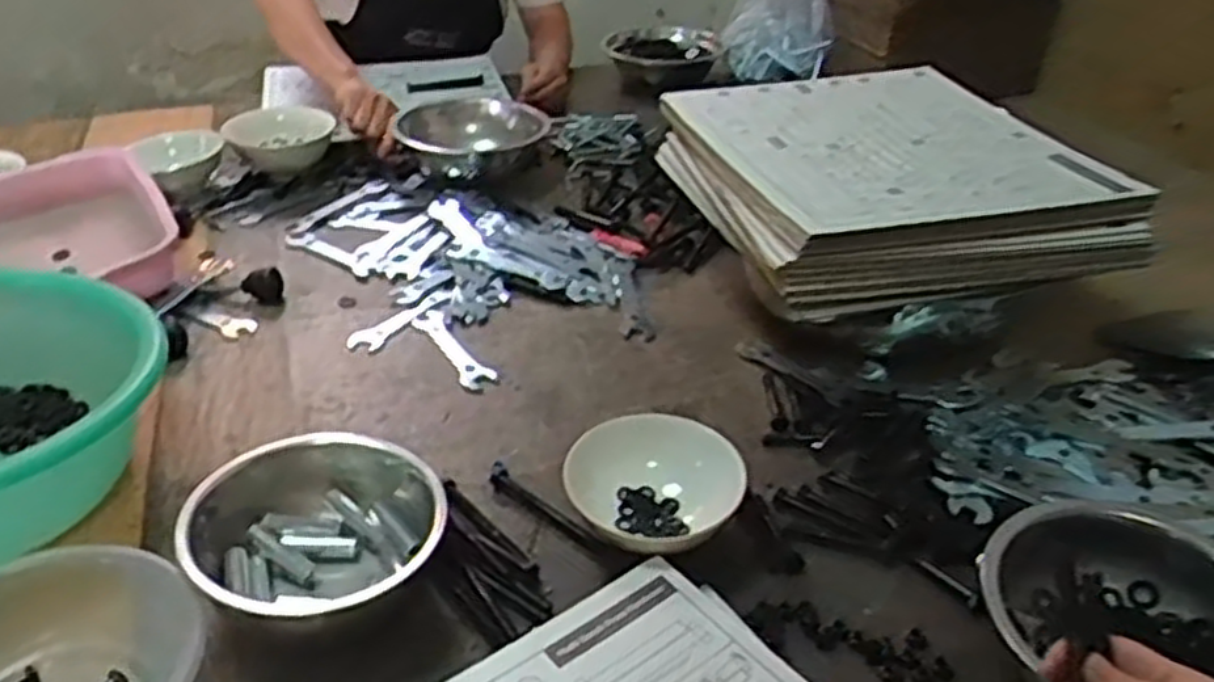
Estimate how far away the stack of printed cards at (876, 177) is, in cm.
97.1
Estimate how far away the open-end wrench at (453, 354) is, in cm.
97.4
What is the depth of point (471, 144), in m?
1.281
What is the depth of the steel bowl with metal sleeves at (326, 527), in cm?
66.8
